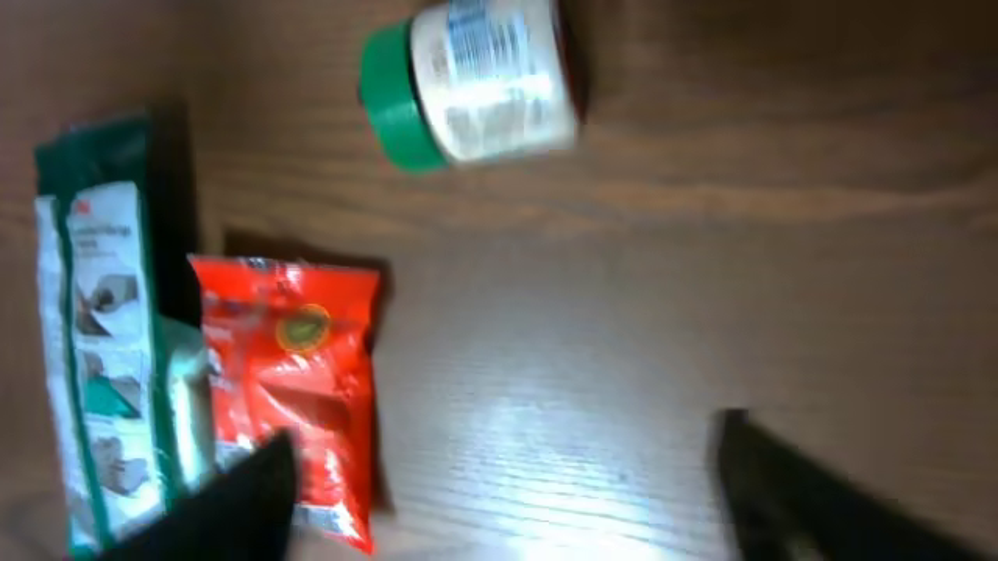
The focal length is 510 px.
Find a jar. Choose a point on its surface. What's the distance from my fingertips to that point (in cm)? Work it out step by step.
Where the fingertips would meet: pixel (493, 464), depth ≈ 9.5 cm
Jar: pixel (470, 95), depth ≈ 19.1 cm
Ahead = object depth - fingertip depth = 19.1 - 9.5 = 9.6 cm
Right of the fingertips ≈ -0.9 cm
Down from the fingertips ≈ -10.4 cm
Distance = √(ahead² + right² + down²) = √(9.6² + (-0.9)² + (-10.4)²) = 14.2 cm
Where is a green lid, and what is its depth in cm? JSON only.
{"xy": [390, 98], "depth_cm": 19.9}
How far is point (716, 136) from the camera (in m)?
0.232
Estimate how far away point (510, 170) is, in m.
0.258
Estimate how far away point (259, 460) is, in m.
0.078
